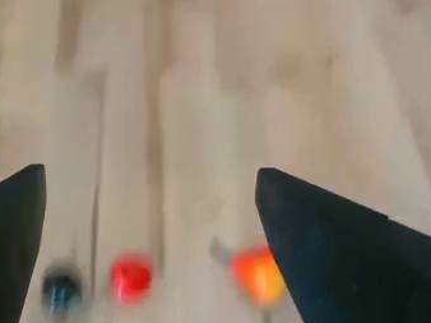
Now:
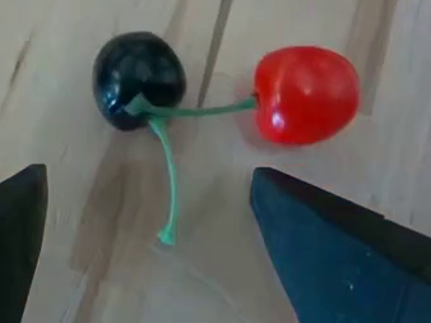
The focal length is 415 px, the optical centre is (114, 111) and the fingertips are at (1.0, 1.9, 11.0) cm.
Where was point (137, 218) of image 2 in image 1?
out of view
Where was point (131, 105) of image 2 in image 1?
[61, 306]
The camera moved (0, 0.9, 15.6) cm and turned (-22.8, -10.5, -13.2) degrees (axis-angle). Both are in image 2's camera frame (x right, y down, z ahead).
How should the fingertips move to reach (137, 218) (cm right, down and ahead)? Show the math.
Match in image 1: out of view, so can't triangulate
Depth ≈ 11.3 cm
Right of the camera = (x − centre x) × depth ÷ focal length = (137 − 114) × 11.3 ÷ 415 = 0.6 cm
Down from the camera = (y − centre y) × depth ÷ focal length = (218 − 111) × 11.3 ÷ 415 = 2.9 cm
Offset = (right, down, depth) − fingertips = (0.6, 2.9, 11.3) − (1.0, 1.9, 11.0) = (-0.4, 1.0, 0.3) cm
Between the fingers? maybe
